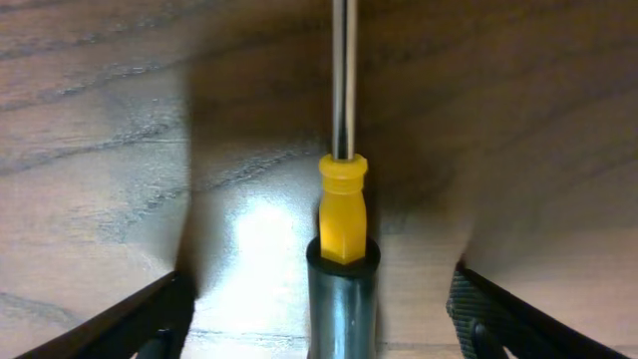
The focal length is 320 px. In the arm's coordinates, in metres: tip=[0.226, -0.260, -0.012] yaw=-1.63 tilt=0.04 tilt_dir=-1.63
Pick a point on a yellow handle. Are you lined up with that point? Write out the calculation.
Yellow handle: at (342, 208)
Spot straight below the gripper: (315, 296)
Error right in the picture ≈ 0.005 m
Error up in the picture ≈ 0.036 m
Picture right, in the arm's axes = (cos(yaw), sin(yaw)) = (cos(-1.63), sin(-1.63)) = (-0.059, -0.998)
Picture up, in the arm's axes = (-sin(yaw), cos(yaw)) = (0.998, -0.059)
Move = error right * picture right + error up * picture up = 0.005 * (-0.059, -0.998) + 0.036 * (0.998, -0.059) = (0.036, -0.007) m
New position = tip + move = (0.226, -0.260) + (0.036, -0.007) = (0.262, -0.267) m
Distance to move = sqrt(0.036^2 + (-0.007)^2) = 0.037 m
Lined up (within 0.02 m)? 0.037 >= 0.02, so no
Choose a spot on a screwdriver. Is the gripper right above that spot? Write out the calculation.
Screwdriver: at (342, 253)
Spot straight below the gripper: (315, 296)
Error right in the picture ≈ 0.006 m
Error up in the picture ≈ 0.025 m
Picture right, in the arm's axes = (cos(yaw), sin(yaw)) = (cos(-1.63), sin(-1.63)) = (-0.059, -0.998)
Picture up, in the arm's axes = (-sin(yaw), cos(yaw)) = (0.998, -0.059)
Move = error right * picture right + error up * picture up = 0.006 * (-0.059, -0.998) + 0.025 * (0.998, -0.059) = (0.025, -0.007) m
New position = tip + move = (0.226, -0.260) + (0.025, -0.007) = (0.251, -0.267) m
Distance to move = sqrt(0.025^2 + (-0.007)^2) = 0.026 m
Lined up (within 0.02 m)? 0.026 >= 0.02, so no
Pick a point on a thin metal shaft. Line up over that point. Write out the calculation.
Thin metal shaft: at (346, 78)
Spot straight below the gripper: (315, 296)
Error right in the picture ≈ 0.006 m
Error up in the picture ≈ 0.061 m
Picture right, in the arm's axes = (cos(yaw), sin(yaw)) = (cos(-1.63), sin(-1.63)) = (-0.059, -0.998)
Picture up, in the arm's axes = (-sin(yaw), cos(yaw)) = (0.998, -0.059)
Move = error right * picture right + error up * picture up = 0.006 * (-0.059, -0.998) + 0.061 * (0.998, -0.059) = (0.061, -0.010) m
New position = tip + move = (0.226, -0.260) + (0.061, -0.010) = (0.287, -0.270) m
Distance to move = sqrt(0.061^2 + (-0.010)^2) = 0.062 m
Lined up before the move (within 0.02 m)? 0.062 >= 0.02, so no
